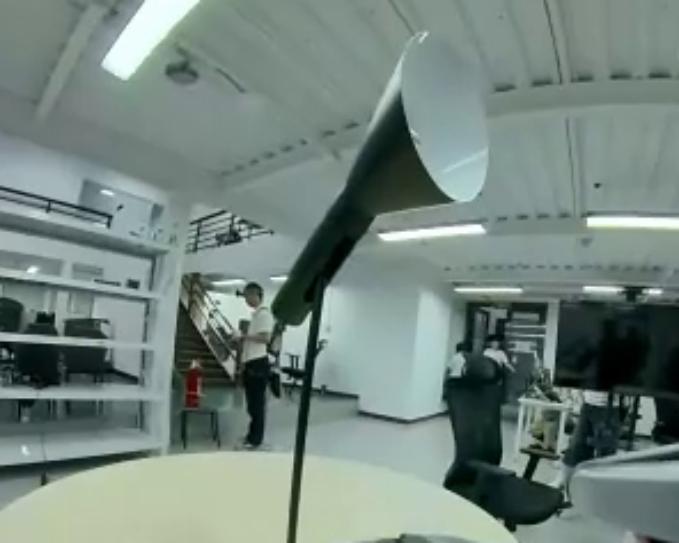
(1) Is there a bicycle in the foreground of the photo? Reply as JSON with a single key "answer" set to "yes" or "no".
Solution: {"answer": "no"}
(2) Say which is nearer to the lens: point (244, 257) or point (221, 198).
Solution: Point (221, 198).
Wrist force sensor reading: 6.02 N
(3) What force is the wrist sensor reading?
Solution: 6.02 N
(4) How far back from the lens is the shade near (436, 124)?
Solution: ~1 foot.
(5) What depth would a depth sensor at the camera report for point (537, 241)?
Solution: ~14 feet.
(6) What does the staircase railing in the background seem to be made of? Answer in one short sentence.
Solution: The staircase railing seems to be made of metal.
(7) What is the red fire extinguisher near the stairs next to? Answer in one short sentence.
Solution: The red fire extinguisher is next to a standing person in a light top and dark trousers.
